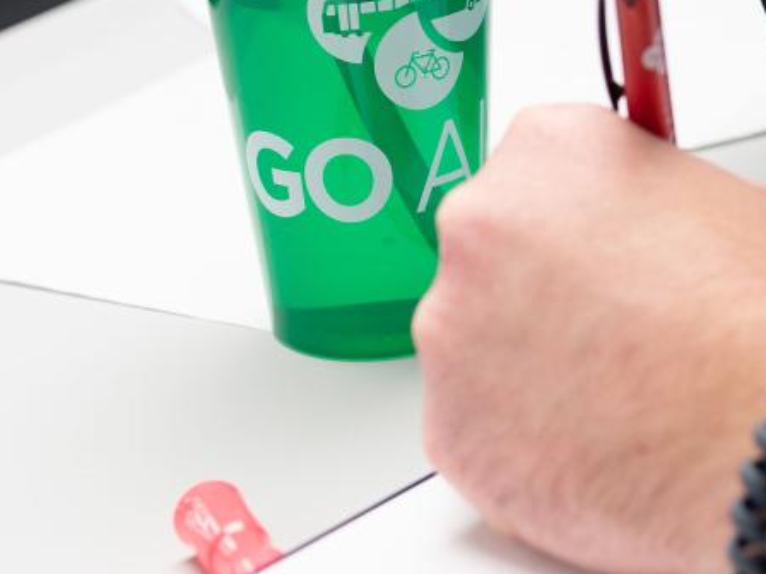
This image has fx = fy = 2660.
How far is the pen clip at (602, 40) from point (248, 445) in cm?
14.0 cm

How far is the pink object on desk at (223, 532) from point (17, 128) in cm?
31.2 cm

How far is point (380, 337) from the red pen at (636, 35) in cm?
12.9 cm

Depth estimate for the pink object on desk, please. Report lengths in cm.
64.3 cm

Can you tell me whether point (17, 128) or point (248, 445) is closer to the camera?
point (248, 445)

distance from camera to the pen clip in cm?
67.1 cm

